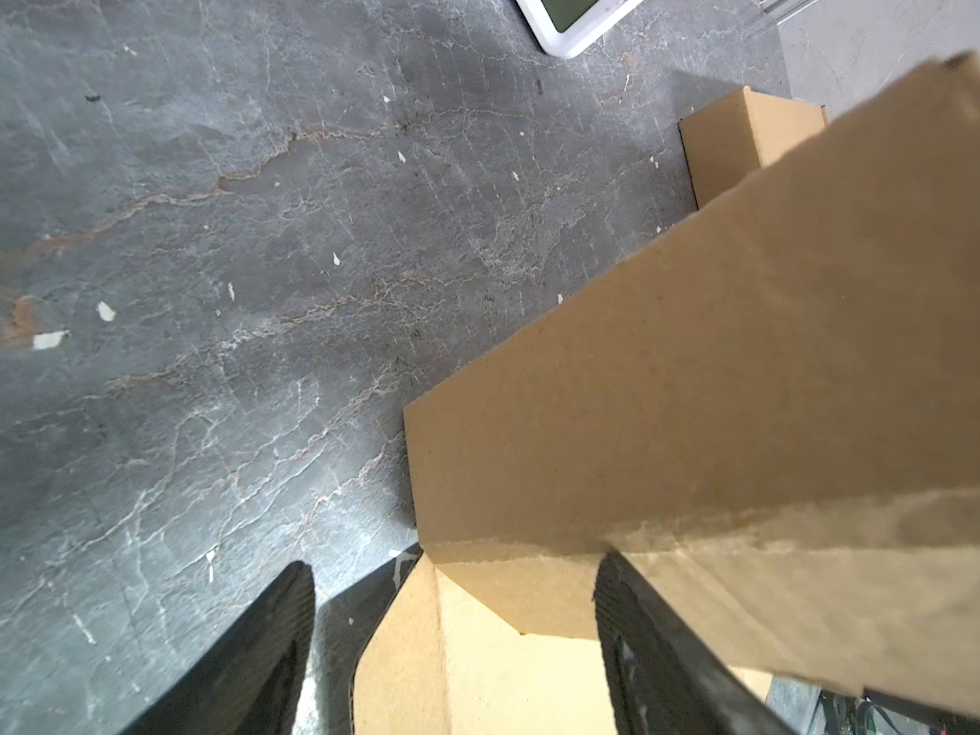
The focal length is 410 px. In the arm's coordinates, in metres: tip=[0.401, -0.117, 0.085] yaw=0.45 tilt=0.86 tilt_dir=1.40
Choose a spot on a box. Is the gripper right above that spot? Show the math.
Box: pixel (772, 414)
Going straight down, the gripper lands at: (341, 533)
Gap right in the image ≈ 0.021 m
Gap up in the image ≈ 0.034 m
Image right, in the arm's axes = (cos(yaw), sin(yaw)) = (cos(0.45), sin(0.45)) = (0.900, 0.435)
Image up, in the arm's axes = (-sin(yaw), cos(yaw)) = (-0.435, 0.900)
Move = gap right × image right + gap up × image up = 0.021 × (0.900, 0.435) + 0.034 × (-0.435, 0.900) = (0.004, 0.040) m
Target = tip + move = (0.401, -0.117) + (0.004, 0.040) = (0.405, -0.077) m
Distance to move = √(0.004² + 0.040²) = 0.040 m
Lined up (within 0.02 m)? 0.040 ≥ 0.02, so no
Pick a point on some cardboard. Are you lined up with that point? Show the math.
Cardboard: pixel (743, 129)
Going straight down, the gripper lands at: (341, 533)
Gap right in the image ≈ 0.291 m
Gap up in the image ≈ 0.255 m
Image right, in the arm's axes = (cos(yaw), sin(yaw)) = (cos(0.45), sin(0.45)) = (0.900, 0.435)
Image up, in the arm's axes = (-sin(yaw), cos(yaw)) = (-0.435, 0.900)
Move = gap right × image right + gap up × image up = 0.291 × (0.900, 0.435) + 0.255 × (-0.435, 0.900) = (0.151, 0.356) m
Target = tip + move = (0.401, -0.117) + (0.151, 0.356) = (0.552, 0.239) m
Distance to move = √(0.151² + 0.356²) = 0.387 m
Lined up (within 0.02 m)? 0.387 ≥ 0.02, so no
